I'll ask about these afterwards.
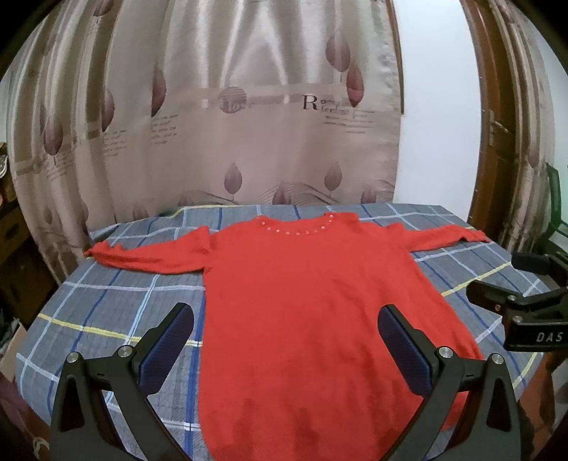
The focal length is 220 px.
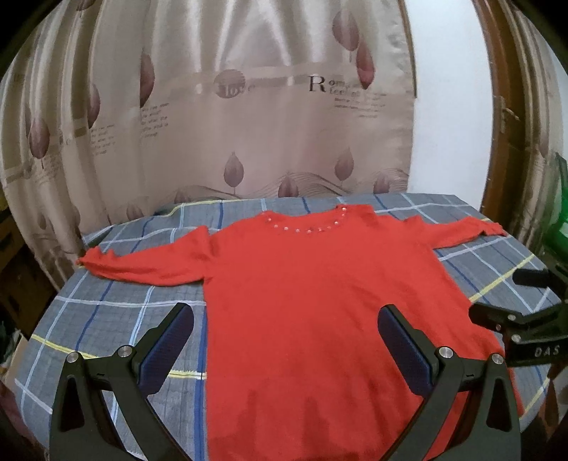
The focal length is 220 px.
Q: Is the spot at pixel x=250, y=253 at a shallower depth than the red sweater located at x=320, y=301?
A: no
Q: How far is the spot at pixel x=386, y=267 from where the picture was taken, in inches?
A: 12.3
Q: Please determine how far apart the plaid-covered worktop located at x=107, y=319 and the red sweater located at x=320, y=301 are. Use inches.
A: 12.3
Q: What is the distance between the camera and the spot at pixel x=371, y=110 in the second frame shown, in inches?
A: 18.1
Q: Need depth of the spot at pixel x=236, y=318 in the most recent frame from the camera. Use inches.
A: 9.6
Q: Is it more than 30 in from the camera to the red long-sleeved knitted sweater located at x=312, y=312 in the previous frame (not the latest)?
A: no
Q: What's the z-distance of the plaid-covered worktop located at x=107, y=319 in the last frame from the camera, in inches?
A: 8.9
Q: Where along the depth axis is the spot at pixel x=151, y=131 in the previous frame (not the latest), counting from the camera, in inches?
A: 17.5
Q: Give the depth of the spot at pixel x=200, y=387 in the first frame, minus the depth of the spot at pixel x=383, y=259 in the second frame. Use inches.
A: -6.3
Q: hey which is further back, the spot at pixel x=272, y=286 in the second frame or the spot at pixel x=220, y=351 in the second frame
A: spot at pixel x=272, y=286 in the second frame
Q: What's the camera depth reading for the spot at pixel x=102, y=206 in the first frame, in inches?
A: 19.9
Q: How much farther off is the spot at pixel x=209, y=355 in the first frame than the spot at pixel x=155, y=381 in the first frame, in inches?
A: 5.9
